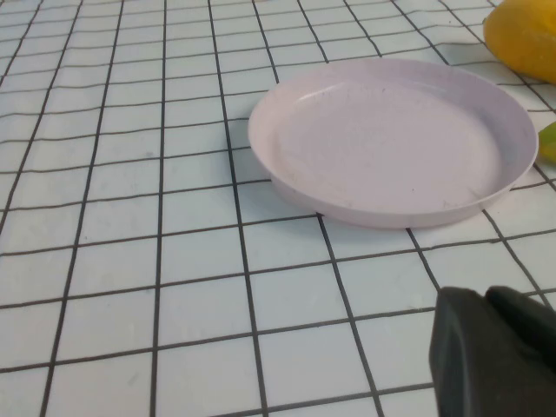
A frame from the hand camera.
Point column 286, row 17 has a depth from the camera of 53.8 centimetres.
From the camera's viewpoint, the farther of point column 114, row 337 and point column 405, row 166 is point column 405, row 166.
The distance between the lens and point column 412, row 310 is 25.8 centimetres.
